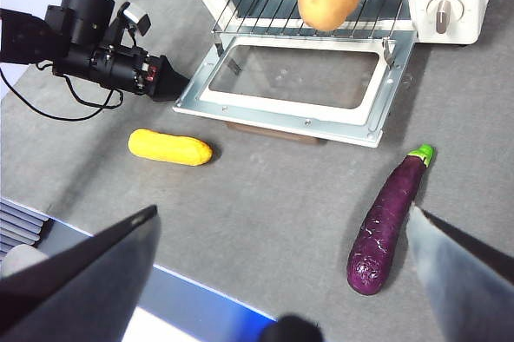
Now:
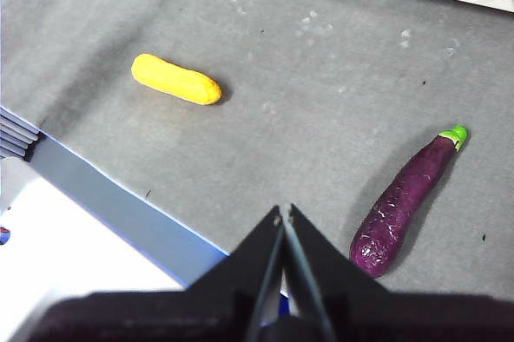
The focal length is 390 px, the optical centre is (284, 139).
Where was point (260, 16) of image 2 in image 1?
[238, 81]
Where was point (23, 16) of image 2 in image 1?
[23, 116]
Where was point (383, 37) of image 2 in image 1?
[347, 82]
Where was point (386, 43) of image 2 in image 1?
[351, 87]
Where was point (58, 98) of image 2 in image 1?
[62, 183]
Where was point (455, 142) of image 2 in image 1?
[423, 158]
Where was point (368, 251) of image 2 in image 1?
[362, 267]
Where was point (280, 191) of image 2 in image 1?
[277, 231]
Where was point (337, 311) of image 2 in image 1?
on the gripper
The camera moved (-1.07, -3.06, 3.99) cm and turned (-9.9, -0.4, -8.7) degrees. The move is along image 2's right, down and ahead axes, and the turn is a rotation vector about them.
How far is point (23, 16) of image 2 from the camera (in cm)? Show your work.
In image 1: (23, 116)
Lens distortion: small
Corrected for the turn = (23, 116) rotated by (9.9, 0.4, 8.7) degrees = (30, 7)
Parallax in y = 7 - 16 = -9 px, too small to triangulate
Estimated depth: about 67.4 cm
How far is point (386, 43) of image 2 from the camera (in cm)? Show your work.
In image 1: (351, 87)
Lens distortion: small
Corrected for the turn = (351, 87) rotated by (9.9, 0.4, 8.7) degrees = (369, 28)
Parallax in x = 369 - 386 = -17 px
Pixels from centre = 369 - 284 = 85 px
Depth = (focal length * move right - pixels from centre * move ahead) / parallax = (390 * (-1.07) - 85 * 3.99) / (-17) = (-417.3 - 339.15) / (-17) = -756.45 / (-17) = 44.5 cm
